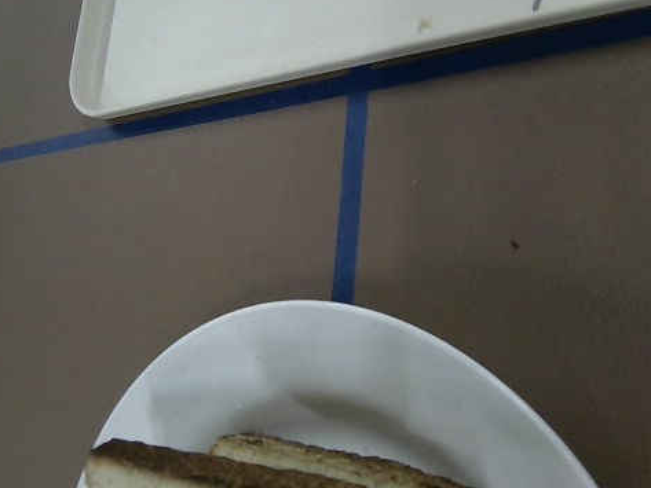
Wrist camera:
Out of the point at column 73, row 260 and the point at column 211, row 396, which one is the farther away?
point at column 73, row 260
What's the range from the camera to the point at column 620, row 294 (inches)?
8.1
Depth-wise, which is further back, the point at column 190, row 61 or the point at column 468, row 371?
point at column 190, row 61
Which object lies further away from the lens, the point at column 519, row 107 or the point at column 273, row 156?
point at column 273, row 156
